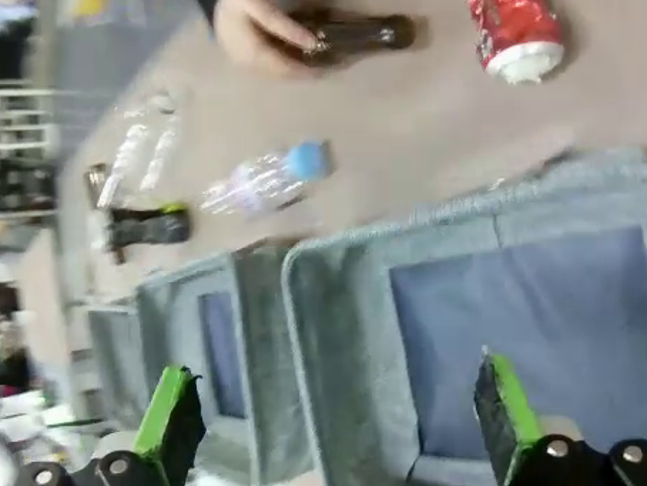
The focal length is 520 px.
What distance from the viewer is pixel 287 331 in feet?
1.472

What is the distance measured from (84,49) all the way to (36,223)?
1.777 m

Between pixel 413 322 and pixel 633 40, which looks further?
pixel 413 322

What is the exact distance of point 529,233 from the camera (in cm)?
31.7

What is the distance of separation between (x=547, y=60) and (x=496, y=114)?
0.067 meters

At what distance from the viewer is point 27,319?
8.680ft

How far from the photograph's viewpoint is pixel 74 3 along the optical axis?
334.8cm

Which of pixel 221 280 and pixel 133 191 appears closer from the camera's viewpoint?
pixel 221 280

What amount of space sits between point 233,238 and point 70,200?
431.1 centimetres

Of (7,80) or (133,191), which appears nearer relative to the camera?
(133,191)

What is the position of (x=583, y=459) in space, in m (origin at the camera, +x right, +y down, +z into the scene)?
(0.054, 0.045, 0.092)

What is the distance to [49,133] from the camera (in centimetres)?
456.6

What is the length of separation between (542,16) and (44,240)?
2.433 metres

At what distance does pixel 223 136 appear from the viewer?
60.8 cm

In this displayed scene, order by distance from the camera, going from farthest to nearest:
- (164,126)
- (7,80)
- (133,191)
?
(7,80), (133,191), (164,126)

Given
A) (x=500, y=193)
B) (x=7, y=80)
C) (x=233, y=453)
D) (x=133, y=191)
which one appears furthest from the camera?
(x=7, y=80)

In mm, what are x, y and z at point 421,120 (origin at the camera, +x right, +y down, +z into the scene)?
(76, -95, 389)

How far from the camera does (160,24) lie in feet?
8.693

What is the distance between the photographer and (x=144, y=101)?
0.787m

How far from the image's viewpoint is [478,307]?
1.167 ft

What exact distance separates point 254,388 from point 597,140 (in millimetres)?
320

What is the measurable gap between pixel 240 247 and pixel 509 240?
0.351 metres

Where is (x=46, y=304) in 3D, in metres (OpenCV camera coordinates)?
(-1.327, 0.297, 2.227)
